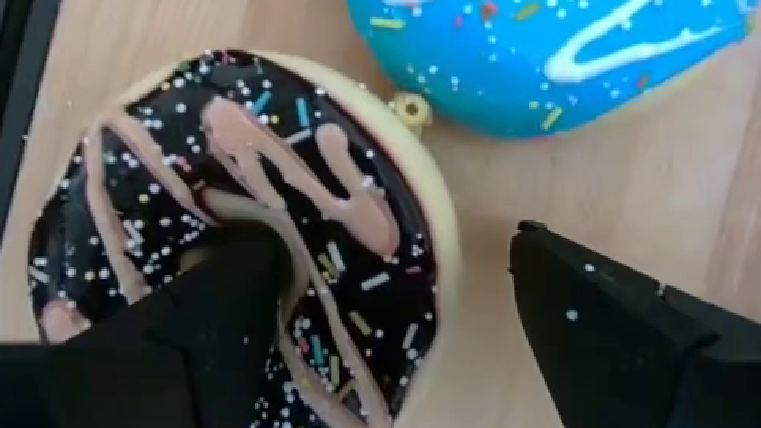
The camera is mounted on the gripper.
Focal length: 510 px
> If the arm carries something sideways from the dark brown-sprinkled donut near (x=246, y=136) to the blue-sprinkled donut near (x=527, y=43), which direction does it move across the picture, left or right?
right
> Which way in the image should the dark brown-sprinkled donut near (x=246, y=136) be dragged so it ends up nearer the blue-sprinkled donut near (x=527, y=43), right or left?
right
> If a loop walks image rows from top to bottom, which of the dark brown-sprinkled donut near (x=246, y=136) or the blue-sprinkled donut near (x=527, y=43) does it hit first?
the blue-sprinkled donut
